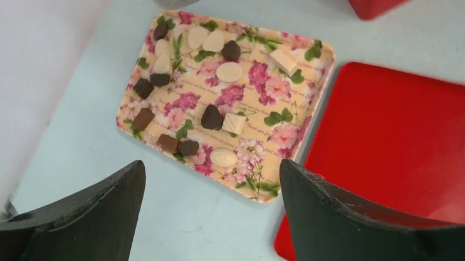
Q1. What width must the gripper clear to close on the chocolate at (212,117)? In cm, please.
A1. 2.9cm

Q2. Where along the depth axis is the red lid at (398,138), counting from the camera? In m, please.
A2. 0.293m

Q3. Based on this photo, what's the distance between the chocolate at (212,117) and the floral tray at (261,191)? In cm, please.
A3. 11.8cm

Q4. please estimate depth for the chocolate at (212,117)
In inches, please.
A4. 14.6in

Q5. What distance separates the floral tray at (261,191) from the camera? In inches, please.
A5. 13.8in

